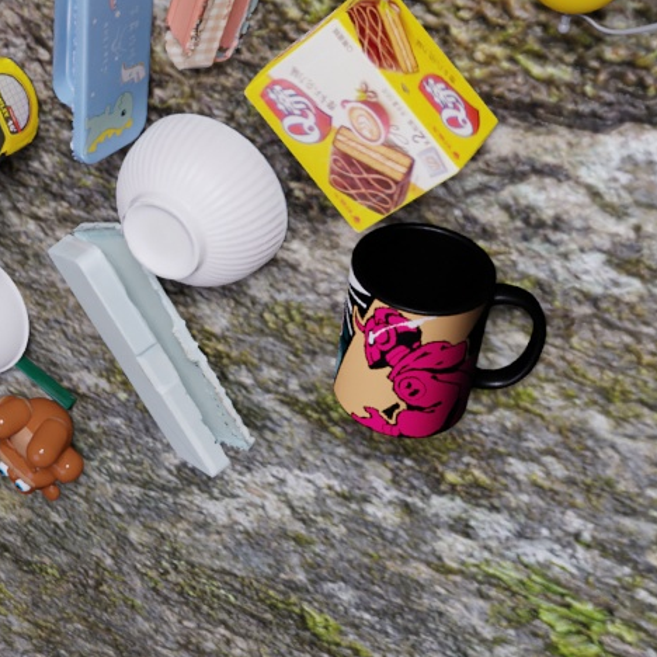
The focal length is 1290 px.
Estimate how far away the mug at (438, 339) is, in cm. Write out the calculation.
Edges: (430, 224), (430, 436)
Actual size ≈ 12.4 cm
Apparent size = 436 - 224 = 212 px
Depth = focal length * actual size / apparent size = 1290 * 12.4 / 212 = 75.5 cm
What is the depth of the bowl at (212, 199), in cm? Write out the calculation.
Edges: (201, 115), (201, 287)
Actual size ≈ 11.0 cm
Apparent size = 287 - 115 = 172 px
Depth = focal length * actual size / apparent size = 1290 * 11.0 / 172 = 82.5 cm
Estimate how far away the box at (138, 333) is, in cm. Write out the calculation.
Edges: (76, 227), (228, 462)
Actual size ≈ 19.9 cm
Apparent size = sqrt((228 - 76)^2 + (462 - 227)^2) = 280 px
Depth = focal length * actual size / apparent size = 1290 * 19.9 / 280 = 91.7 cm
